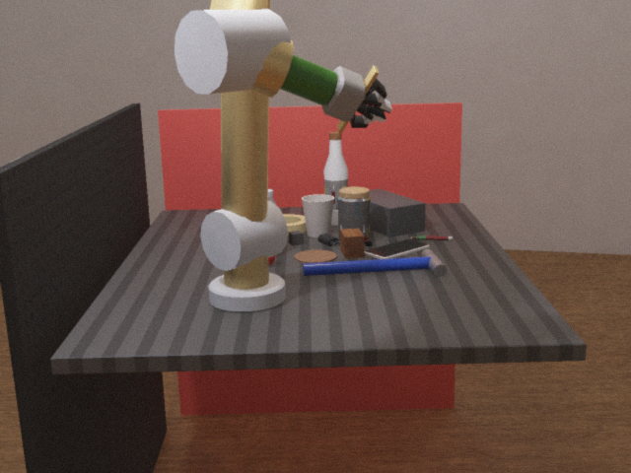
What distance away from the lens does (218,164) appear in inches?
88.83

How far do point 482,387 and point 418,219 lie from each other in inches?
37.61

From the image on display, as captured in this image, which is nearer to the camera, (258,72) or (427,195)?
(258,72)

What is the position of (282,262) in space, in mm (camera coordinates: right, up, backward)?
(-71, -56, -1683)

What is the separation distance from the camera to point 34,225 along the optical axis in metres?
1.276

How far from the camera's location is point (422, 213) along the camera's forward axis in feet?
6.192

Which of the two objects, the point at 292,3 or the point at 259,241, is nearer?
the point at 259,241

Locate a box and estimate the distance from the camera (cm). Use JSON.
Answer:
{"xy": [395, 214], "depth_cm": 185.0}

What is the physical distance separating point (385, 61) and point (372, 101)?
300.6 centimetres

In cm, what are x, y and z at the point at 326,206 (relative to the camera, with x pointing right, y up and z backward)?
(2.7, 7.1, -184.7)

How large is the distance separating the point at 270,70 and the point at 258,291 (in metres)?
0.485

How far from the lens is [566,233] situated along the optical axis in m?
4.045

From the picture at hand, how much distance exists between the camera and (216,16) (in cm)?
99.2

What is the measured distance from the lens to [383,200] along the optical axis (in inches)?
75.61

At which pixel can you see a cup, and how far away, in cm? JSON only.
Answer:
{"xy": [317, 214], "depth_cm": 184.8}

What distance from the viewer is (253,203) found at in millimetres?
1372

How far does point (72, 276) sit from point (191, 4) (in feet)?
9.932

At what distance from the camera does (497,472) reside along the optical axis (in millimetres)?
2120

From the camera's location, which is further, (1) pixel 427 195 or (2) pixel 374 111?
(1) pixel 427 195
